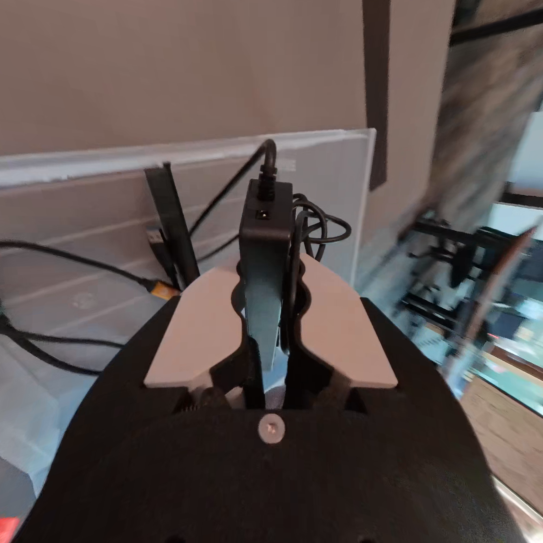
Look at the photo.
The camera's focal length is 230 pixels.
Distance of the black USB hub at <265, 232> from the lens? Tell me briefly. 9.6 centimetres, roughly.
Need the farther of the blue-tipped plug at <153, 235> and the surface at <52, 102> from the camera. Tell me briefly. That would be the blue-tipped plug at <153, 235>.
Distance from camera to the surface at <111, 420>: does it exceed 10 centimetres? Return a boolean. False
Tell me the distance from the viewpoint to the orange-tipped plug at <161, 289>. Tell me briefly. I'd estimate 21.0 centimetres.
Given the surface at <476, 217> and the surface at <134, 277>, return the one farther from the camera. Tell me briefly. The surface at <476, 217> is more distant.
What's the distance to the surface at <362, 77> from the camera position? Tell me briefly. About 26.4 centimetres.
